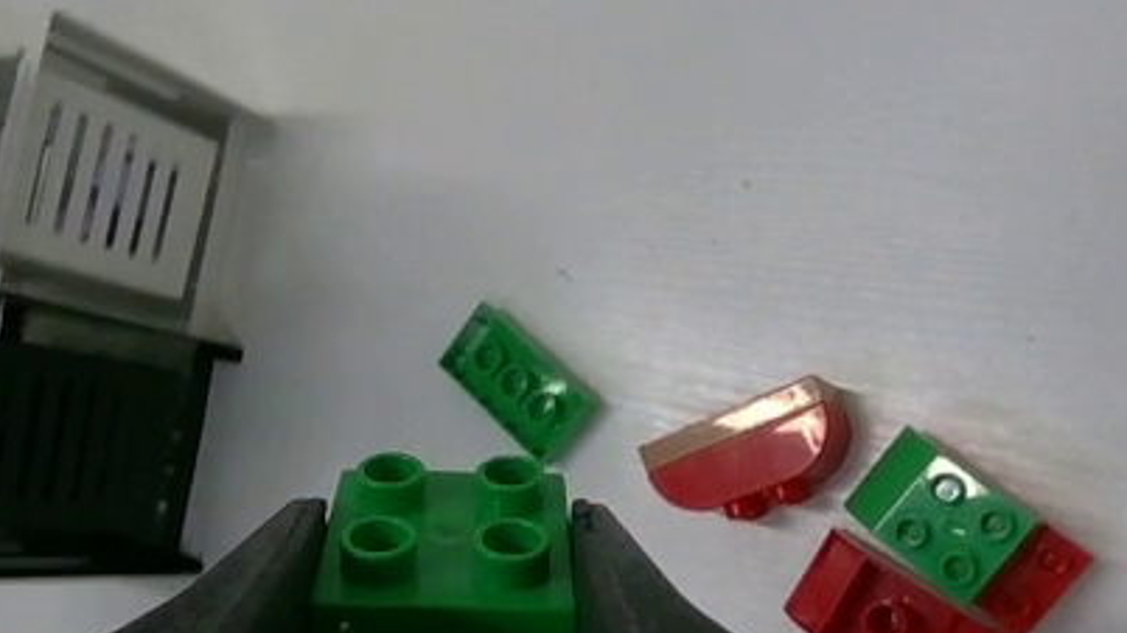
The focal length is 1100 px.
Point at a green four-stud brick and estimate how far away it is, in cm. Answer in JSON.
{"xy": [444, 586], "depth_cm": 12.9}
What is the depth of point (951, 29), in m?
0.366
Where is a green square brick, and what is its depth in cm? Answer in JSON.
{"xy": [937, 511], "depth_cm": 31.3}
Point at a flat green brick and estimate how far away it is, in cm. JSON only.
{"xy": [517, 379], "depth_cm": 42.6}
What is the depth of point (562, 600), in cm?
12.6
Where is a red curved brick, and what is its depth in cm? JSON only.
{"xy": [747, 452], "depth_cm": 35.1}
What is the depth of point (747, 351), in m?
0.387
